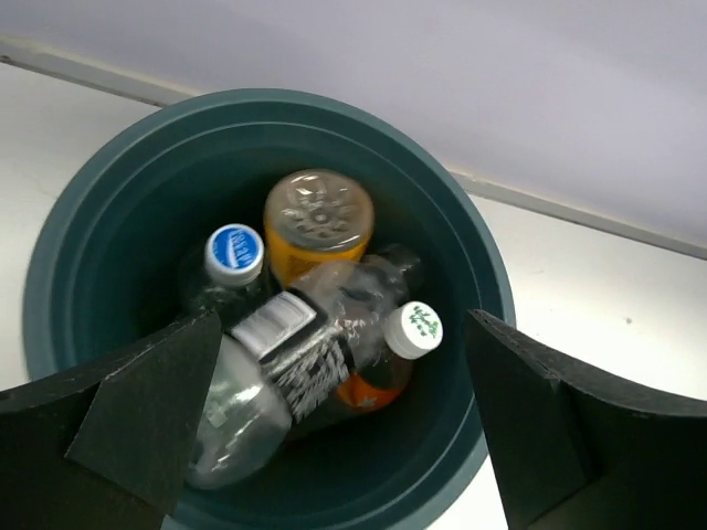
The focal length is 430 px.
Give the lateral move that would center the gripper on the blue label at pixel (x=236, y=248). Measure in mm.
Left 55 millimeters.
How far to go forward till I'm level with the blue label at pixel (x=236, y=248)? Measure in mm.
68 millimeters.
